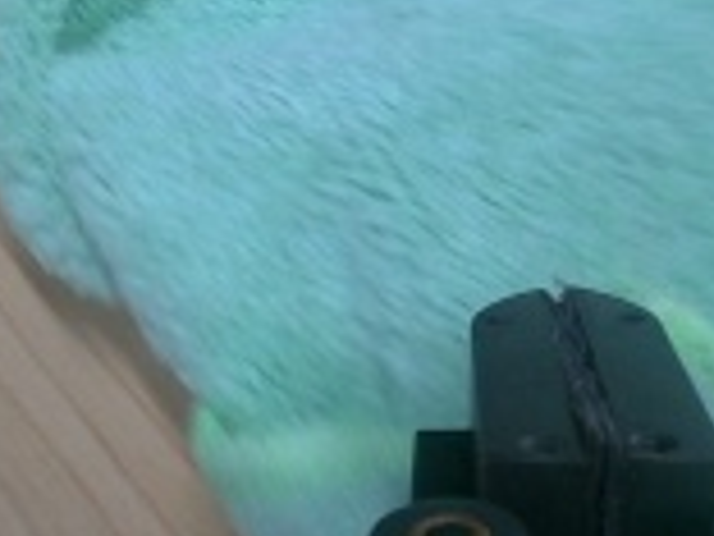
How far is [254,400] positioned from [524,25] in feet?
0.257

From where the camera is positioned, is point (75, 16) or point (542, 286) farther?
point (75, 16)

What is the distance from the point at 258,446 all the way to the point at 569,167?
0.222 feet

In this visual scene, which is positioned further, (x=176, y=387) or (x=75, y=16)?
(x=75, y=16)

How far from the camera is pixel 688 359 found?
14.5cm

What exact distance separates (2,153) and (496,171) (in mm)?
82

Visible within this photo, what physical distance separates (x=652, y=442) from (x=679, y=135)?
95 mm

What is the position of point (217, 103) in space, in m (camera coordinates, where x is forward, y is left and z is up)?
(0.174, 0.023, 0.028)

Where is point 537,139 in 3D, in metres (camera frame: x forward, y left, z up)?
(0.164, -0.030, 0.021)

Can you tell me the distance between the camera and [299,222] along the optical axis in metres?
0.165

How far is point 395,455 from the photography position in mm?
140

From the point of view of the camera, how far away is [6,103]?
17.6cm

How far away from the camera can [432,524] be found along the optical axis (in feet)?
0.240

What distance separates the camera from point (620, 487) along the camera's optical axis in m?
0.077

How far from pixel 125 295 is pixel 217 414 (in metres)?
0.026

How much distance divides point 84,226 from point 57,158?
1.4 centimetres

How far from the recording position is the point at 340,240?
0.163 m

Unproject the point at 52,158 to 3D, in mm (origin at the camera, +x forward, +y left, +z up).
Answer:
(173, 50, 18)

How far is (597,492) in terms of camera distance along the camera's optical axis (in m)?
0.078

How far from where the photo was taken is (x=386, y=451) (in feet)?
0.462
